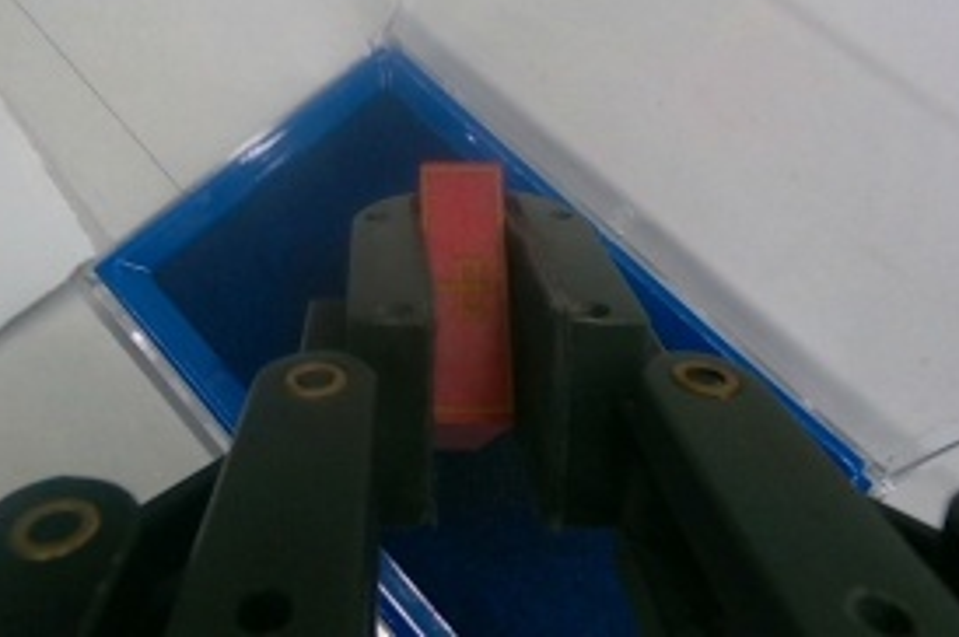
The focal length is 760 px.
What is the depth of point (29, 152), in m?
0.181
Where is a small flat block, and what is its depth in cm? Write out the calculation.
Position in the image: (467, 299)
Edges: (460, 161), (471, 448)
Apparent size = √((471 - 460)² + (448 - 161)²) = 287 px
Actual size ≈ 3.9 cm
Depth = focal length × actual size / apparent size = 760 × 3.9 / 287 = 10.3 cm
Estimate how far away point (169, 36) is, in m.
0.198
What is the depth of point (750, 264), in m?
0.173
